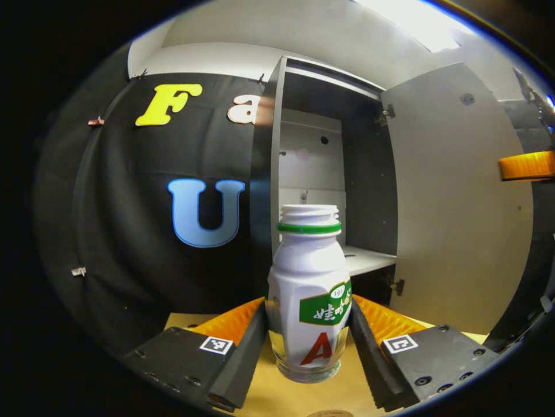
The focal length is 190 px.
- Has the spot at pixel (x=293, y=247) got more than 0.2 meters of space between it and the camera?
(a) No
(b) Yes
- a
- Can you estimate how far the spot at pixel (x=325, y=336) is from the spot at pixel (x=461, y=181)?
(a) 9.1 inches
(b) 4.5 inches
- a
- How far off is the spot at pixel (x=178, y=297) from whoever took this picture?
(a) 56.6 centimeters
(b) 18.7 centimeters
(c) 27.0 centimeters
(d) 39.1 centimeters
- d
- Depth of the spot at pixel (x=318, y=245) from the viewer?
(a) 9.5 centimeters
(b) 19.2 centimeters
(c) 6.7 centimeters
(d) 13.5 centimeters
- a
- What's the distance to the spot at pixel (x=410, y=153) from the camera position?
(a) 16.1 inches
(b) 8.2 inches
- b
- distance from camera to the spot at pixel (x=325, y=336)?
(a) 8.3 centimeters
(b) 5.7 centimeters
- a
